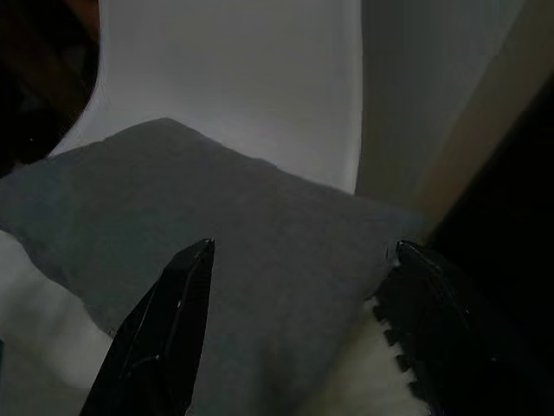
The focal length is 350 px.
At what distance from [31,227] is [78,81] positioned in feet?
2.35

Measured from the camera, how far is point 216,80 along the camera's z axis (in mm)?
512

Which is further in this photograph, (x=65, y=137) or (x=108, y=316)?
(x=65, y=137)

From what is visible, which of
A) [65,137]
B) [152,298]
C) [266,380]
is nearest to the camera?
[152,298]

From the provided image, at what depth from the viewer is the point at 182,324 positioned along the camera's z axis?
7.9cm

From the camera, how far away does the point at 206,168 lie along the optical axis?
0.38 metres

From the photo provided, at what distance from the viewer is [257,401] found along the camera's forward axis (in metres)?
0.25

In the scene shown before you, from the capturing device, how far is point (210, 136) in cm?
52.9

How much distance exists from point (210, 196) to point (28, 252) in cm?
18.7

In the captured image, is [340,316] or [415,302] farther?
[340,316]

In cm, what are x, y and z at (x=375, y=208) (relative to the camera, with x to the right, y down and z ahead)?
(9.7, 0.5, 34.5)

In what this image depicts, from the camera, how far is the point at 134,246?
1.041 feet

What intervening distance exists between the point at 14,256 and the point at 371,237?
1.395ft

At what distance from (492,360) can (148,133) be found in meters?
0.44

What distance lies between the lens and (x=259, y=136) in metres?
0.51

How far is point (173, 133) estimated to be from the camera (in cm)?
44.5

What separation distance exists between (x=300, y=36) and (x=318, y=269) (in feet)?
0.96

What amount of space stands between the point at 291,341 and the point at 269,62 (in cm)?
35.4

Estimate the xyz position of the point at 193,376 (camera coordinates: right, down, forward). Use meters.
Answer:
(-0.020, 0.042, 0.086)

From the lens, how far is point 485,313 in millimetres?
75

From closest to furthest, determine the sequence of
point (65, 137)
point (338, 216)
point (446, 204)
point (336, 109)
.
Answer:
point (338, 216)
point (336, 109)
point (65, 137)
point (446, 204)

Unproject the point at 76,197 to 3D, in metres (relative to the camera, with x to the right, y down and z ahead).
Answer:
(-0.200, -0.006, 0.354)
